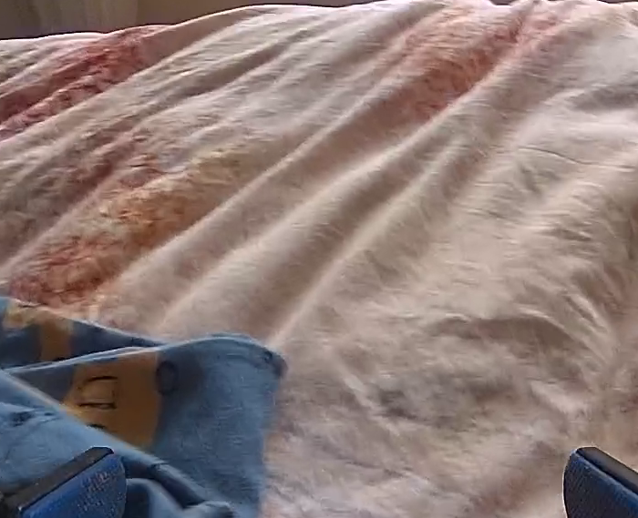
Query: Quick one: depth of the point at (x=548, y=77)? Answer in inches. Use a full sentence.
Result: Seen from the camera, the point at (x=548, y=77) lies at a depth of 12 in.
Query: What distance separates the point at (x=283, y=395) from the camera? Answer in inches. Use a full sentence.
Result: The estimated depth of the point at (x=283, y=395) from the camera is 8 in.
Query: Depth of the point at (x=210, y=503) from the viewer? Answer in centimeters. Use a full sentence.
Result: The distance between the lens and the point at (x=210, y=503) is 17 cm.
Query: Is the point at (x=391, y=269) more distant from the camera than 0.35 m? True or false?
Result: false
